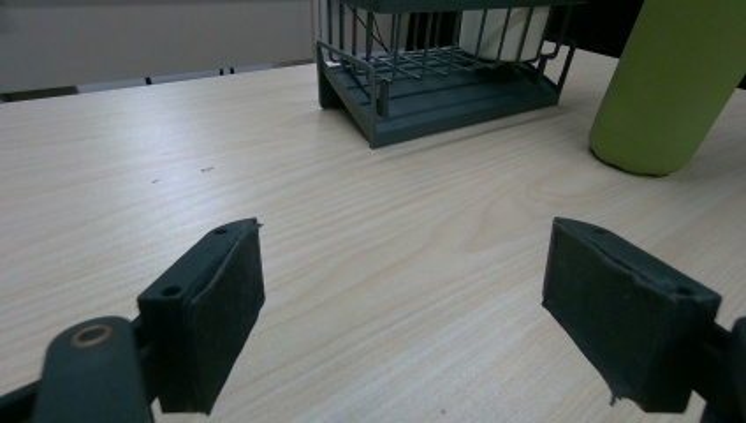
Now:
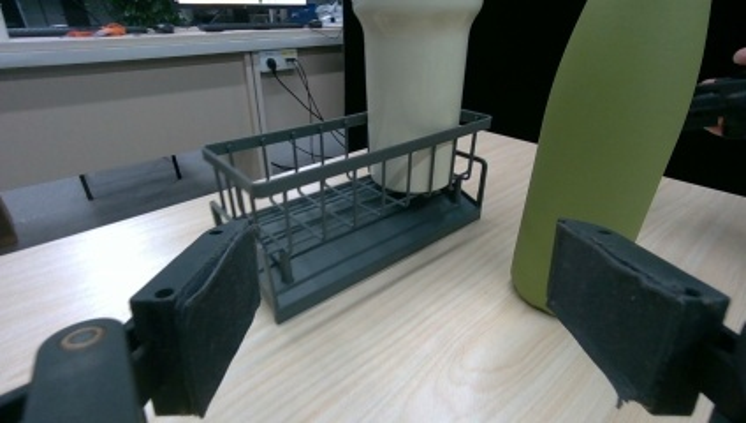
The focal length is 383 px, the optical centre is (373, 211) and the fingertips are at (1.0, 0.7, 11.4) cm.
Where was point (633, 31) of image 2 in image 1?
out of view
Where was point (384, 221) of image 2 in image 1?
[469, 87]
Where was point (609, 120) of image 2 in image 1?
out of view
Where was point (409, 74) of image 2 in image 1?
out of view
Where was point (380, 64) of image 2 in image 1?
out of view
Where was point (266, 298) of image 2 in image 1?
[364, 129]
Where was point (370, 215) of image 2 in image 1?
[460, 74]
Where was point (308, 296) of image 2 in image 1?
[401, 130]
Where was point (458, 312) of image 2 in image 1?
[536, 159]
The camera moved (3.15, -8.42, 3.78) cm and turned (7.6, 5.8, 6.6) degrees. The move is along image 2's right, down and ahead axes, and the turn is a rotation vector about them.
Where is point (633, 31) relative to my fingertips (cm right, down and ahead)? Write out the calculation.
Same point in image 1: out of view, so can't triangulate
Depth ≈ 17.9 cm
Right of the camera ≈ 12.3 cm
Down from the camera ≈ -8.5 cm
Offset = (right, down, depth) - fingertips = (12.3, -8.5, 17.9) - (1.0, 0.7, 11.4) = (11.3, -9.2, 6.5) cm
Is that point where the fingertips would close? no
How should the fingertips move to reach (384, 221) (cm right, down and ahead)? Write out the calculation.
Same point in image 1: (469, 87)
Lens distortion: small
Without the rotation = (469, 87) rotated by (-7.6, -5.8, -6.6) degrees = (415, 135)
Shift in y = 135 - 221 = -86 px
Pixels from centre = 135 - 211 = -76 px
Depth = (focal length * move down - pixels from centre * move ahead) / shift = (383 * (-8.42) - (-76) * 3.78) / (-86) = (-3224.86 - (-287.28)) / (-86) = -2937.58 / (-86) = 34.2 cm
Right of the camera = (x - centre x) * depth / focal length = (384 - 373) * 34.2 / 383 = 1.0 cm
Down from the camera = (y - centre y) * depth / focal length = (221 - 211) * 34.2 / 383 = 0.9 cm
Offset = (right, down, depth) - fingertips = (1.0, 0.9, 34.2) - (1.0, 0.7, 11.4) = (0.0, 0.2, 22.8) cm
Is that point where the fingertips would close? no
